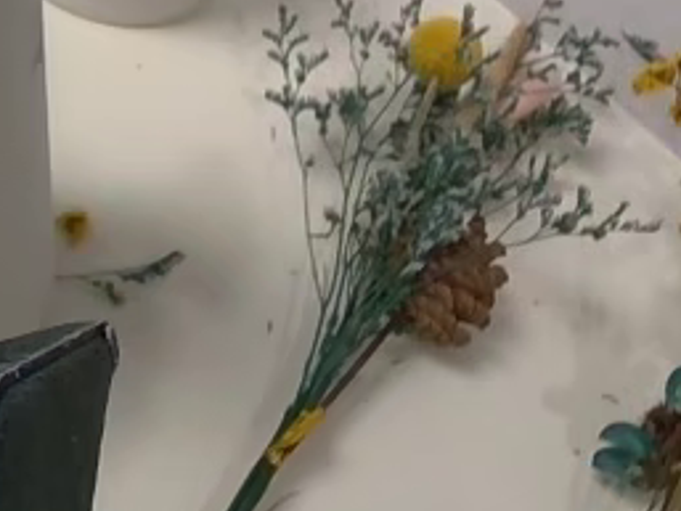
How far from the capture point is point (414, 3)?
1.283 feet

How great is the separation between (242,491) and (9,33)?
125 millimetres

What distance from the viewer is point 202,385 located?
0.283 m

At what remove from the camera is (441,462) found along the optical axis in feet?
0.963

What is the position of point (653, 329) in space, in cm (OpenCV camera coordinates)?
(10.4, 2.5, 34.5)

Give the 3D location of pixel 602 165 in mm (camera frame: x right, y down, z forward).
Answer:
(97, -33, 385)

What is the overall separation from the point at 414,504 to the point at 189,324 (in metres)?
0.079

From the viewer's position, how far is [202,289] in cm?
30.2

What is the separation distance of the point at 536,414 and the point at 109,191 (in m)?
0.144

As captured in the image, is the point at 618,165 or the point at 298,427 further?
the point at 618,165

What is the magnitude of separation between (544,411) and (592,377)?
24 mm

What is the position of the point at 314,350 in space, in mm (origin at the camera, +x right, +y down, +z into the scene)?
(-7, 27, 297)

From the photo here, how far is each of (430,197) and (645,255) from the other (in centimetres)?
9.7

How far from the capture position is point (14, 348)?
9.1 centimetres

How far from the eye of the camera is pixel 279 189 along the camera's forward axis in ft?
1.093

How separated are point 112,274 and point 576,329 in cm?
14.7

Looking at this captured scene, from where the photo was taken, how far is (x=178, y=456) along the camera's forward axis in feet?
0.873

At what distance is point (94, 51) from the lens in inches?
13.42

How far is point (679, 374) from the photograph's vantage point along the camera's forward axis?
307 millimetres
